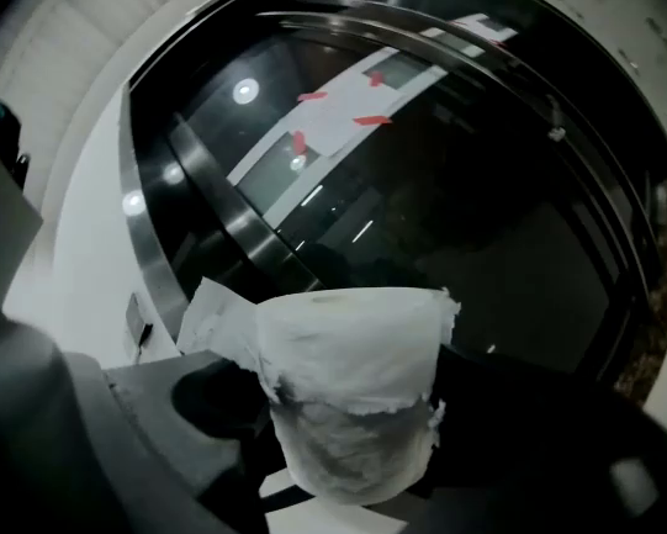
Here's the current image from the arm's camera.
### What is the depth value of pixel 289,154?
Estimated at 17.2 inches.

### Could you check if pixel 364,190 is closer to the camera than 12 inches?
No.

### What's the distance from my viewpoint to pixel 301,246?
Estimated at 16.4 inches.

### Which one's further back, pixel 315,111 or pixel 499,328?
Pixel 315,111 is more distant.

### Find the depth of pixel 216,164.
It's 19.0 inches away.

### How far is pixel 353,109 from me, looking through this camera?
15.8 inches from the camera.

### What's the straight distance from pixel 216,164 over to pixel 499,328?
34.5 inches

